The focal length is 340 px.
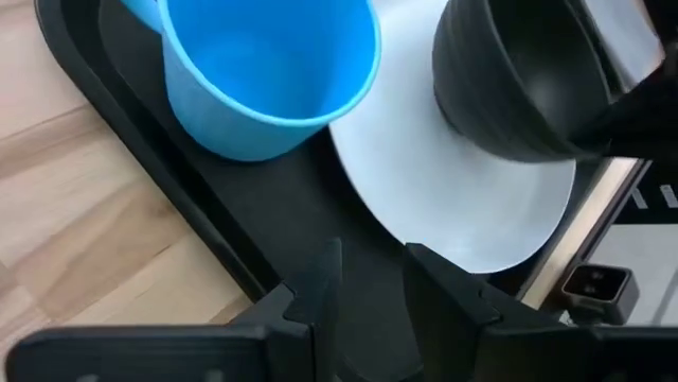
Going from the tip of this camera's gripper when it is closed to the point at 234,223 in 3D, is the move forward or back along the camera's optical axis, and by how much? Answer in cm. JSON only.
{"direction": "forward", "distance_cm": 8.5}

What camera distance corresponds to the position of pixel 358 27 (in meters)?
0.154

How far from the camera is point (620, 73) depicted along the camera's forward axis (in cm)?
42.2

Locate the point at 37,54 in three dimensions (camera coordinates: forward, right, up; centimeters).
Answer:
(16.4, -14.7, 6.7)

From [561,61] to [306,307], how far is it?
0.299m

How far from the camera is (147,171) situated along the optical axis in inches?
6.50

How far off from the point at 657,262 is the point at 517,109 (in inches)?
86.57

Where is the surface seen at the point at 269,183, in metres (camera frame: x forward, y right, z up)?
(0.207, -0.044, 0.007)

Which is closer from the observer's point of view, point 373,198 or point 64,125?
point 64,125

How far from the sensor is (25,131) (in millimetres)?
159

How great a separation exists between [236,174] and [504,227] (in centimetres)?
21.9

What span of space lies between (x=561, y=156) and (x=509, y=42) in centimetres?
10.4

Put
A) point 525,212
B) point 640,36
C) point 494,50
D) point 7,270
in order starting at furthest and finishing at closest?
point 640,36 → point 525,212 → point 494,50 → point 7,270

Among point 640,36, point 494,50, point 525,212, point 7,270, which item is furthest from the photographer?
point 640,36

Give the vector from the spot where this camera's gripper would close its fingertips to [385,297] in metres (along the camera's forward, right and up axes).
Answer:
(0.124, 0.019, -0.051)

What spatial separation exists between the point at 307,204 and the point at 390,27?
0.501ft

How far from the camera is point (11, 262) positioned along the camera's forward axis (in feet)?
0.499

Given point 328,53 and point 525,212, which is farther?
point 525,212

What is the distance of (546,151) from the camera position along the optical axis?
0.723ft

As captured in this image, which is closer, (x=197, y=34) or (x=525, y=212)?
(x=197, y=34)

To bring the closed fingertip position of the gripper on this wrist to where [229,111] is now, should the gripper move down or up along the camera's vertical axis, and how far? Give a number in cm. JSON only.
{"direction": "up", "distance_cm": 4.8}

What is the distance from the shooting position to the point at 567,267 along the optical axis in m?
0.334

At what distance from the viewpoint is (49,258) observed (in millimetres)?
158

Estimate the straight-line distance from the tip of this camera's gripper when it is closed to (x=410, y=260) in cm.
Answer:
1.7

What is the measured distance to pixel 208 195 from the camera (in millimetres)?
190

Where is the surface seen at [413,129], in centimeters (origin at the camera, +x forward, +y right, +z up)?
(26.0, 5.4, 4.8)

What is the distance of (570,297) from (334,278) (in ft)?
1.022
